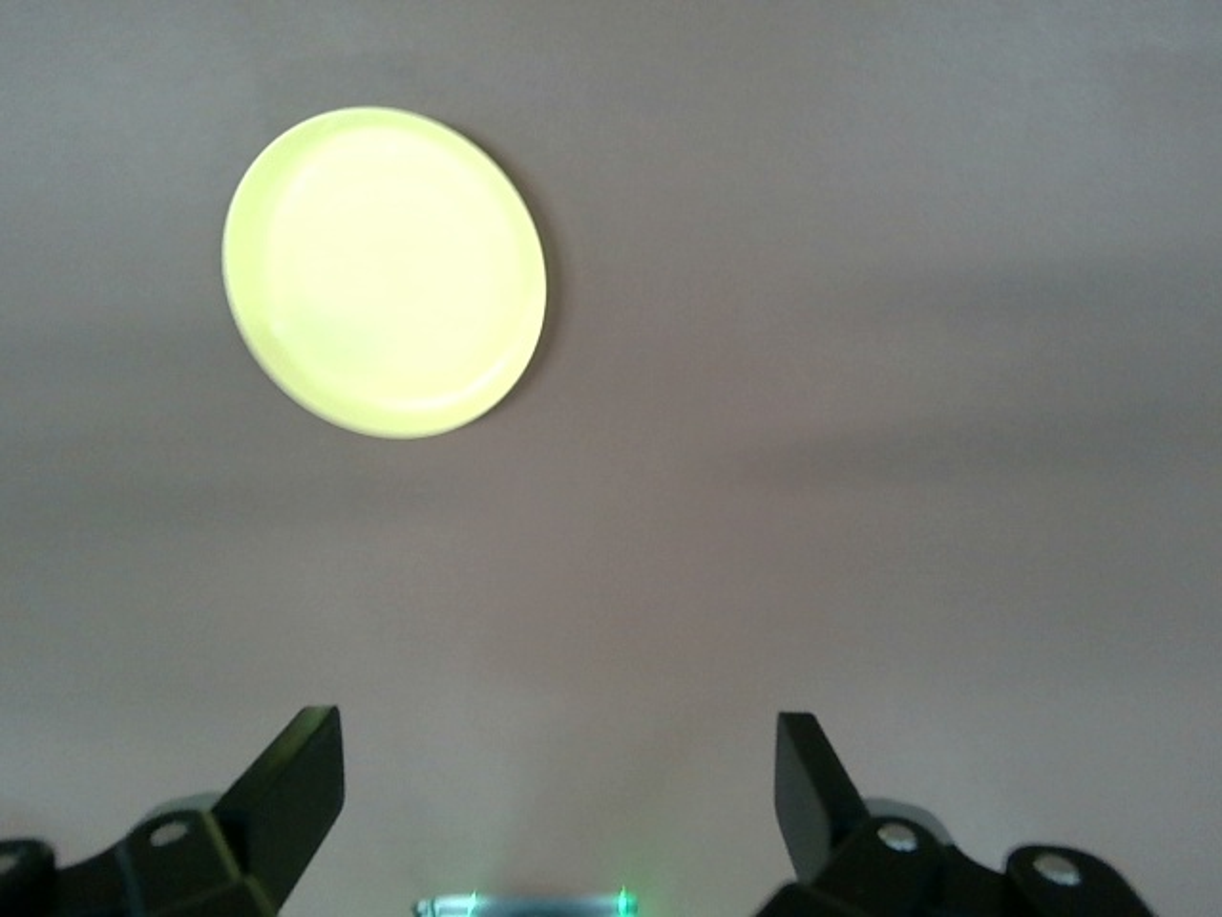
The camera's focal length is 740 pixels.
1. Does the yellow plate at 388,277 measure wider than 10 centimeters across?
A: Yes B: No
A: Yes
